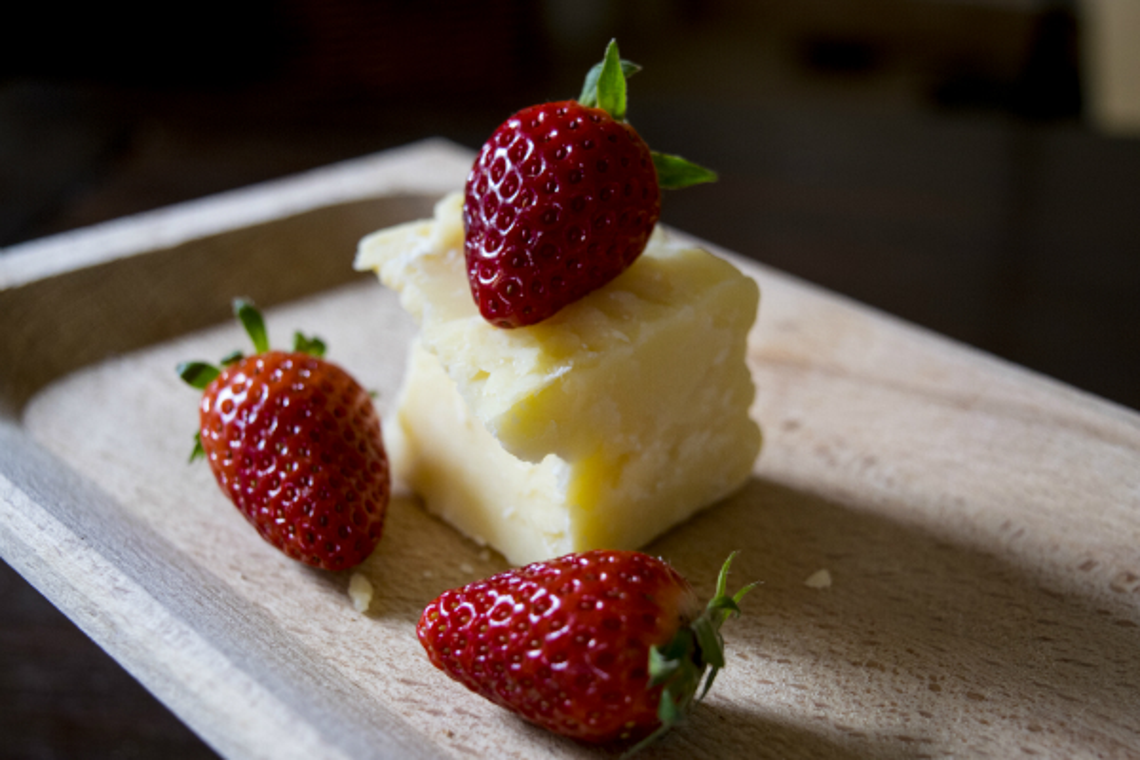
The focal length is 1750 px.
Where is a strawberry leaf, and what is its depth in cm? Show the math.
Location: (612, 84)
Endpoints: (610, 40), (614, 120)
Apparent size = √((614 - 610)² + (120 - 40)²) = 80 px
Physical size ≈ 1.1 cm
Distance = focal length · physical size / apparent size = 1750 · 1.1 / 80 = 24.1 cm
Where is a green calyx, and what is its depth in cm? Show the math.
Location: (259, 344)
Endpoints: (196, 388), (301, 333)
Apparent size = √((301 - 196)² + (388 - 333)²) = 119 px
Physical size ≈ 1.8 cm
Distance = focal length · physical size / apparent size = 1750 · 1.8 / 119 = 26.5 cm
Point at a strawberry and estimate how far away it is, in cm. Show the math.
Location: (584, 643)
Endpoints: (420, 639), (721, 646)
Apparent size = √((721 - 420)² + (646 - 639)²) = 301 px
Physical size ≈ 3.7 cm
Distance = focal length · physical size / apparent size = 1750 · 3.7 / 301 = 21.5 cm
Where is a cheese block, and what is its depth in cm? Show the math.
Location: (569, 396)
Endpoints: (405, 380), (755, 422)
Apparent size = √((755 - 405)² + (422 - 380)²) = 353 px
Physical size ≈ 5.1 cm
Distance = focal length · physical size / apparent size = 1750 · 5.1 / 353 = 25.3 cm
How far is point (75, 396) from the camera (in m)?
0.304
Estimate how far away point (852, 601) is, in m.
0.255
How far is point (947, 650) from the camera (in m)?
0.244
